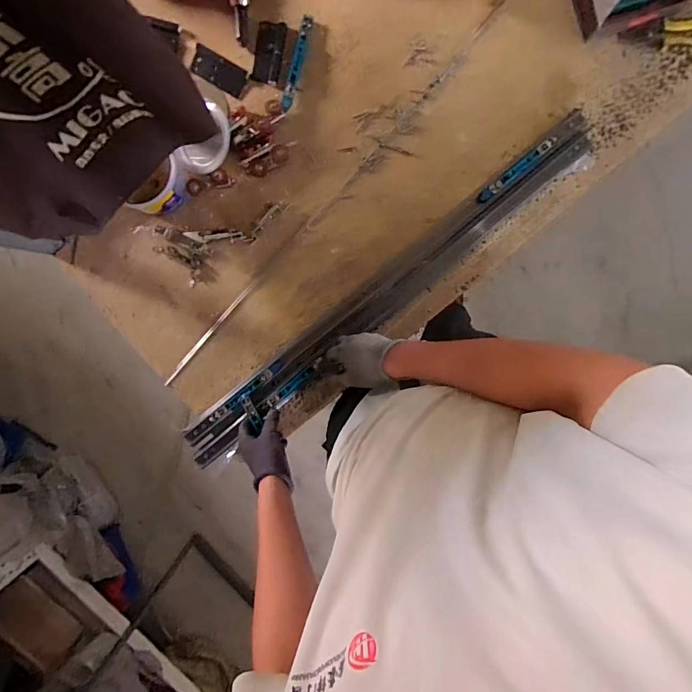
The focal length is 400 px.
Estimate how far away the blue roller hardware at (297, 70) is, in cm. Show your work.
Endpoints: (308, 16), (284, 113)
Physical span ~ 17.2 cm
Span in the image = sqrt((308 - 284)**2 + (113 - 16)**2) = 100 px
Distance = focal length * physical span / span in the image = 400 * 17.2 / 100 = 68.8 cm
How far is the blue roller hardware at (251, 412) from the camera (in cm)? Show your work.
Endpoints: (244, 394), (260, 433)
Physical span ~ 7.6 cm
Span in the image = sqrt((260 - 244)**2 + (433 - 394)**2) = 42 px
Distance = focal length * physical span / span in the image = 400 * 7.6 / 42 = 72.4 cm
